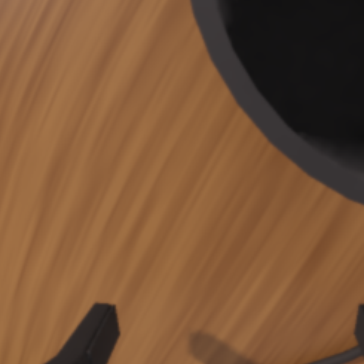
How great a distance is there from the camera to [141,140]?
134 mm

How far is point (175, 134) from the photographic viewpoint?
131 mm

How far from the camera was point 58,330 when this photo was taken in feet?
0.524

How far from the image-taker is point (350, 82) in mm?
114

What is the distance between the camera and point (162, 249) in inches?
5.58

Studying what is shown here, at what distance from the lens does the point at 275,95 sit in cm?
11.9

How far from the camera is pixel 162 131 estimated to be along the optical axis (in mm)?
132

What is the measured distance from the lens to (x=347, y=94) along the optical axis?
11.5cm

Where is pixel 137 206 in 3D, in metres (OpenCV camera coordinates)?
(-0.016, 0.009, 0.140)

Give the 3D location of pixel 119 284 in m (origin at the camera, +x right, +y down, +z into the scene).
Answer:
(-0.025, 0.040, 0.148)

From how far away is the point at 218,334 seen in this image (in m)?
0.147
